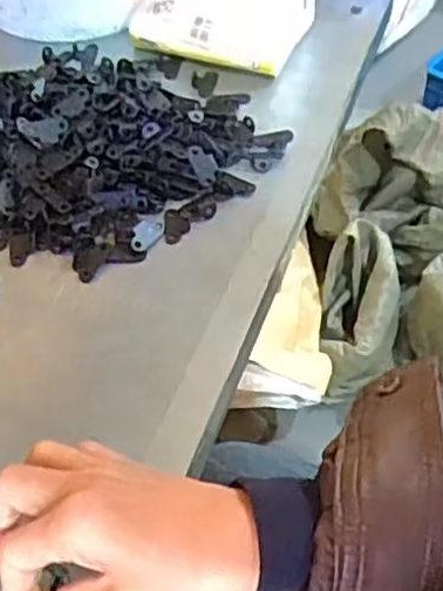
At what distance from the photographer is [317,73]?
1.999ft

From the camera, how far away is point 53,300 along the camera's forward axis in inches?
18.23

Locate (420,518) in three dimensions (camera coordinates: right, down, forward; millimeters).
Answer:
(76, 86, 298)

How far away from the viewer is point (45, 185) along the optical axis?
1.648 feet

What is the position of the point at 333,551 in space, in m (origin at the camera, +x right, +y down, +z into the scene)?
(0.042, 0.096, 0.287)

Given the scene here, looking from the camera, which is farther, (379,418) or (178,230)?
(178,230)

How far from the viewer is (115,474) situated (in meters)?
0.319

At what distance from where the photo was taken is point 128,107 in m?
0.540

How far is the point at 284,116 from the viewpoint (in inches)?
22.25

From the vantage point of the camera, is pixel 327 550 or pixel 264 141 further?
pixel 264 141

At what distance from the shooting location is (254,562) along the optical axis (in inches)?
11.41

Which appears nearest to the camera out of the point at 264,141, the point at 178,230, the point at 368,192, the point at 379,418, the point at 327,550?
the point at 327,550

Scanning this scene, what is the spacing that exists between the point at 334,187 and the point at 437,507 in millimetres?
1193

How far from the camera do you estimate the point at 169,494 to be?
311 millimetres

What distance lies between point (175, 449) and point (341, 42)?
387mm

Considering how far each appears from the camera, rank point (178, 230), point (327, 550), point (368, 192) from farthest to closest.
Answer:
point (368, 192), point (178, 230), point (327, 550)

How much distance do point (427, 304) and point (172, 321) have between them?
2.782 ft

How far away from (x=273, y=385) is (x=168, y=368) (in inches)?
32.55

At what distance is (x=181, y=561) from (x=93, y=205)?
0.876 ft

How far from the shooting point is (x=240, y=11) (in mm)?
578

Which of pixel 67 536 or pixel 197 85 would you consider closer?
pixel 67 536

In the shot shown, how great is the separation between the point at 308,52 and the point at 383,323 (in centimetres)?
73.3

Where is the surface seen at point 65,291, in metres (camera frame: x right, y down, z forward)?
(-0.094, -0.002, 0.468)
